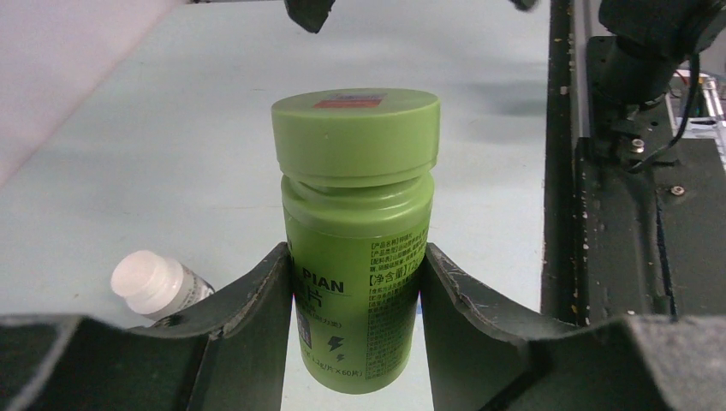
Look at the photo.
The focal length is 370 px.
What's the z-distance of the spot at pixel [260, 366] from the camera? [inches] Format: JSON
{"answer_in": 3.7}

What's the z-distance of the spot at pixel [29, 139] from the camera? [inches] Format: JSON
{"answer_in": 21.5}

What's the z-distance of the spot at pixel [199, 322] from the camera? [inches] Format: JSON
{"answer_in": 2.8}

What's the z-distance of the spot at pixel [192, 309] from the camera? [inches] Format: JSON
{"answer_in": 3.3}

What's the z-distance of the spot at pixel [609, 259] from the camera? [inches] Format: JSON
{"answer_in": 12.3}

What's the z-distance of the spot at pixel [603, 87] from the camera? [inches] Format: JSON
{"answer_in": 15.5}

